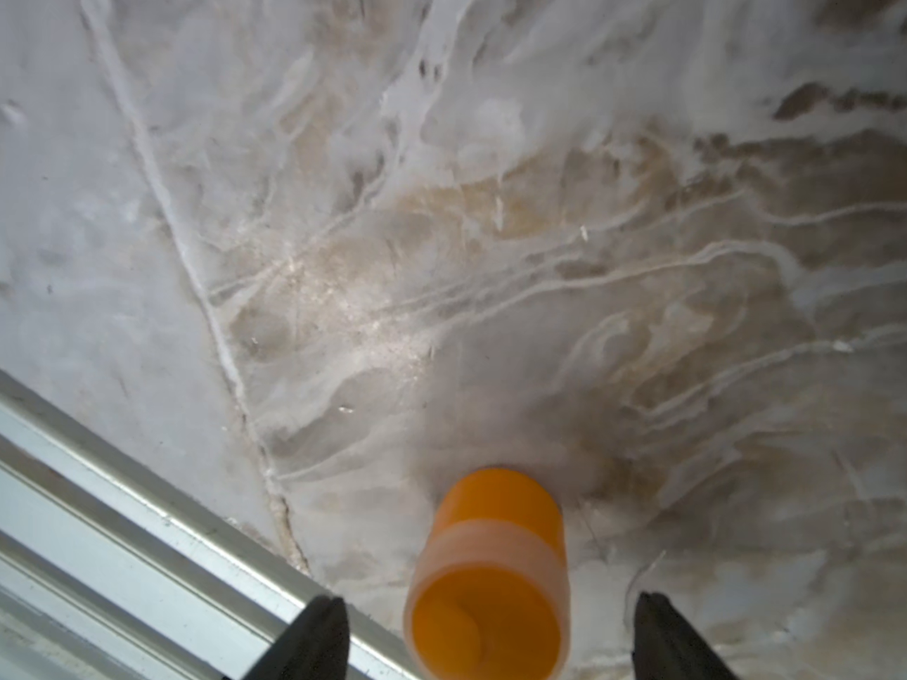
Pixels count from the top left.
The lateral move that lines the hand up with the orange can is 0.1 cm left.
